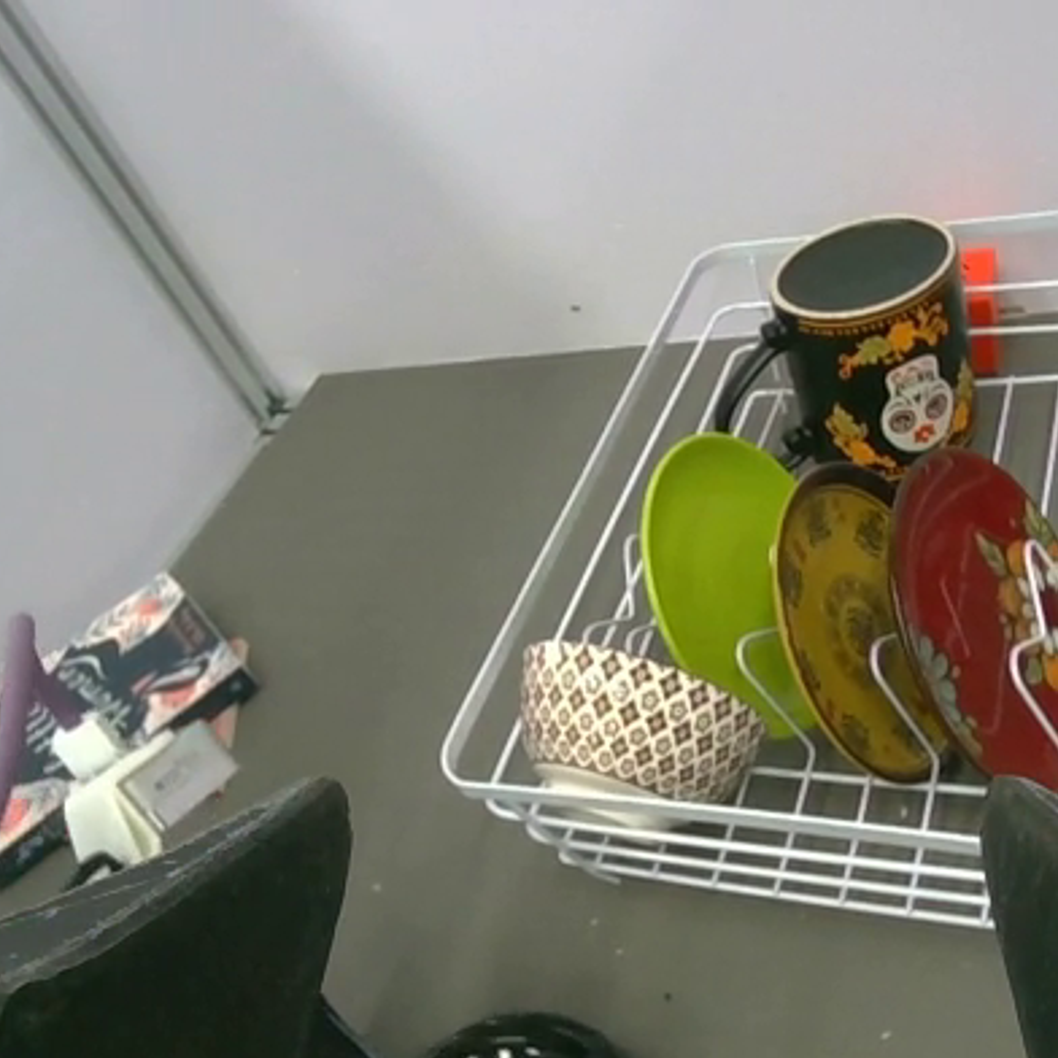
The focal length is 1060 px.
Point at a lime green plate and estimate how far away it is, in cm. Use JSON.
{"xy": [719, 568], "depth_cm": 49.6}
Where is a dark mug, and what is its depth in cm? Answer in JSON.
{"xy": [881, 336], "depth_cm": 55.0}
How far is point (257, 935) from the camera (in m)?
0.116
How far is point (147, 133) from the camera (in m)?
0.800
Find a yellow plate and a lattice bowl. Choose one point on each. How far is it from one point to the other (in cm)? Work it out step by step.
Yellow plate: pixel (854, 630), depth ≈ 49.1 cm
Lattice bowl: pixel (641, 724), depth ≈ 42.6 cm
Offset in the image plane ≈ 10.4 cm
Depth offset = 49.1 - 42.6 = 6.5 cm
Distance = √(offset in the image plane² + depth offset²) = √(10.4² + 6.5²) = 12.3 cm
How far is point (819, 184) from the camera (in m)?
0.695
